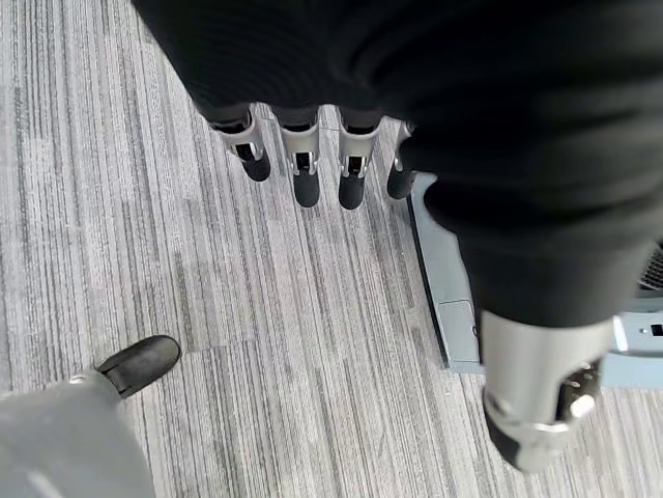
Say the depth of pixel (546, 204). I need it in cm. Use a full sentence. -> The range from the camera to pixel (546, 204) is 5.8 cm.
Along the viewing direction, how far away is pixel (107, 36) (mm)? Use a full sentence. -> Pixel (107, 36) appears at a camera distance of 591 mm.
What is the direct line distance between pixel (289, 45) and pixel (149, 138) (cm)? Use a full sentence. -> Going straight from pixel (289, 45) to pixel (149, 138) covers 65.5 cm.
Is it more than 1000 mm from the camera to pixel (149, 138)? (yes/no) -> no
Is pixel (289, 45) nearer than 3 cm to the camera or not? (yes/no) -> no
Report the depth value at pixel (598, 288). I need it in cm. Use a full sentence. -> From the lens, pixel (598, 288) is about 6.2 cm away.
